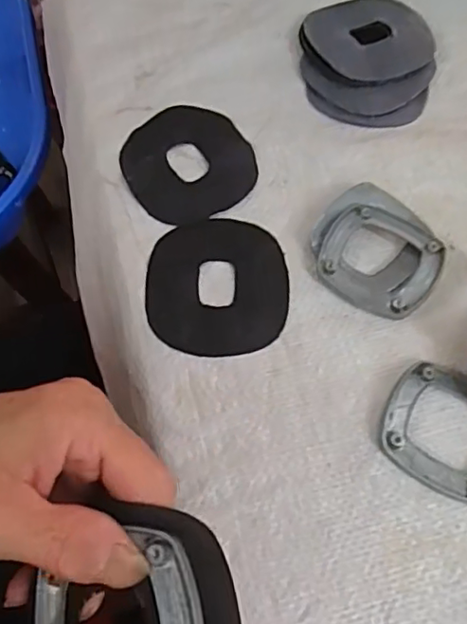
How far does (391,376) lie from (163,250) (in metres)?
0.140

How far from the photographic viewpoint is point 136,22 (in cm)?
39.9

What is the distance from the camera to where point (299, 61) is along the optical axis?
0.387 meters

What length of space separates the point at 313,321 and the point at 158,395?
9.1 cm

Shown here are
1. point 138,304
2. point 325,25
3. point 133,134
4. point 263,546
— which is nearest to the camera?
point 263,546

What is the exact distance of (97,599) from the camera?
195 mm

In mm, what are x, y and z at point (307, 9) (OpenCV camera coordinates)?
(53, -219, 410)

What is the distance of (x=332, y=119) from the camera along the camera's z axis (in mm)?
370

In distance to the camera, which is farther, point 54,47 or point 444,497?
point 54,47

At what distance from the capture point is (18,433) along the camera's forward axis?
0.618 feet

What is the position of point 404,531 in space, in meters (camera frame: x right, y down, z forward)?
(0.077, 0.099, 0.276)

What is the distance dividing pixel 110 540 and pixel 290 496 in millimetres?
117

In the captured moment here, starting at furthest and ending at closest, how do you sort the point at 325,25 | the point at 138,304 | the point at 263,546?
the point at 325,25, the point at 138,304, the point at 263,546

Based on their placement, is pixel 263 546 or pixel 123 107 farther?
pixel 123 107

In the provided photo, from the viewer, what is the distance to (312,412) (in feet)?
0.969

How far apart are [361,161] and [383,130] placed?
0.032m

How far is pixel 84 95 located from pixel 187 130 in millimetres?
85

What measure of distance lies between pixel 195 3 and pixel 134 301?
23.7cm

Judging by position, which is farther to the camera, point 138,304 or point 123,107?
point 123,107

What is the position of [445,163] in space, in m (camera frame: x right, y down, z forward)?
(0.126, -0.090, 0.350)

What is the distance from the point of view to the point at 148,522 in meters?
0.193

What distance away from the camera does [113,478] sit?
0.638 ft

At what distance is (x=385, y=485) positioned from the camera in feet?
0.928
